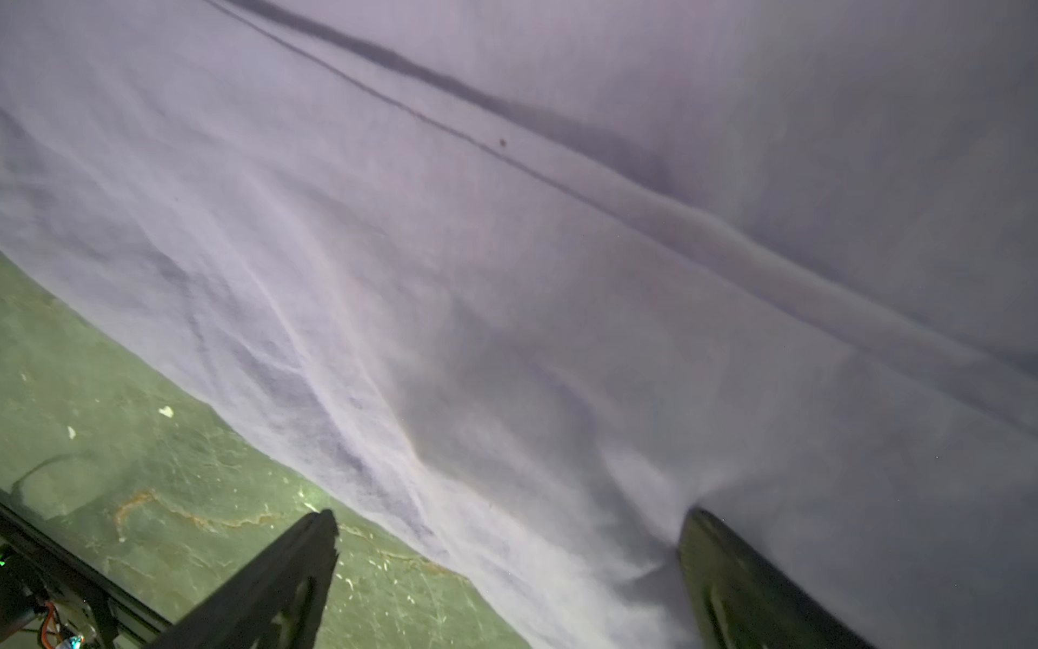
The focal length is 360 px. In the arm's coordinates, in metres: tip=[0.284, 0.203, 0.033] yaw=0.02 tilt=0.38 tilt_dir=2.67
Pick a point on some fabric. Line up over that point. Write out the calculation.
Fabric: at (574, 269)
Going straight down, the gripper lands at: (534, 474)
Gap right in the picture ≈ 0.009 m
Gap up in the picture ≈ 0.062 m
Picture right, in the arm's axes = (cos(yaw), sin(yaw)) = (cos(0.02), sin(0.02)) = (1.000, 0.020)
Picture up, in the arm's axes = (-sin(yaw), cos(yaw)) = (-0.020, 1.000)
Move = gap right * picture right + gap up * picture up = 0.009 * (1.000, 0.020) + 0.062 * (-0.020, 1.000) = (0.008, 0.062) m
New position = tip + move = (0.284, 0.203) + (0.008, 0.062) = (0.292, 0.265) m
Length of the move = sqrt(0.008^2 + 0.062^2) = 0.063 m
Lined up to begin with (within 0.02 m)? 0.063 >= 0.02, so no
